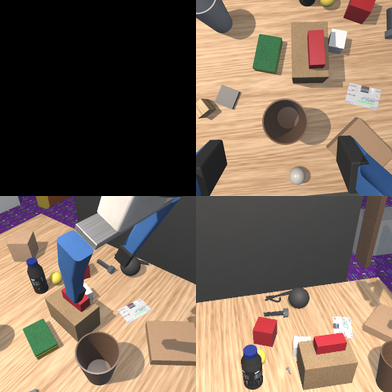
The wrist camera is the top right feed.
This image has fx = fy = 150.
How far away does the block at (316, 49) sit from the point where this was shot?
30.0 cm

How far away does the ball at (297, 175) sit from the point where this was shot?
35.7 cm

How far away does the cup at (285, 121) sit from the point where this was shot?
39.9 cm

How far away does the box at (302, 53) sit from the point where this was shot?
32.9 cm

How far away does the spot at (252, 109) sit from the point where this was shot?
40.6 cm

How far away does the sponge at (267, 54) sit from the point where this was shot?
38.9 cm

